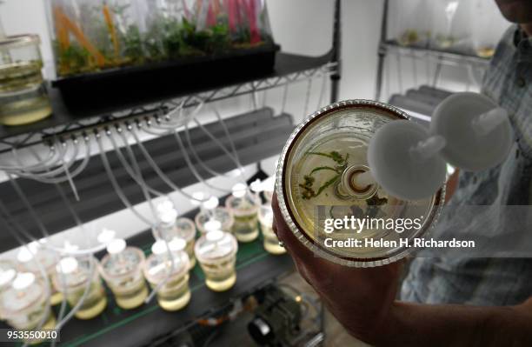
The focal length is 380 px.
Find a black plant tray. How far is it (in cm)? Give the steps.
Position in the image: (167, 76)
Edge pixels: (63, 94), (275, 59)
Size in pixels = √((275 - 63)² + (94 - 59)²) = 215 px
Physical size ≈ 39.7 cm
Distance = focal length · physical size / size in pixels = 380 · 39.7 / 215 = 70.2 cm
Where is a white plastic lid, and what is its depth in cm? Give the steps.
Position in the image: (215, 245)
Edge pixels: (194, 250), (236, 241)
Size in pixels = √((236 - 194)² + (250 - 241)²) = 43 px
Physical size ≈ 10.6 cm
Distance = focal length · physical size / size in pixels = 380 · 10.6 / 43 = 93.7 cm
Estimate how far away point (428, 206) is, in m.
0.353
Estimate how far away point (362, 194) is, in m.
0.362
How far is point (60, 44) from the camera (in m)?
0.617
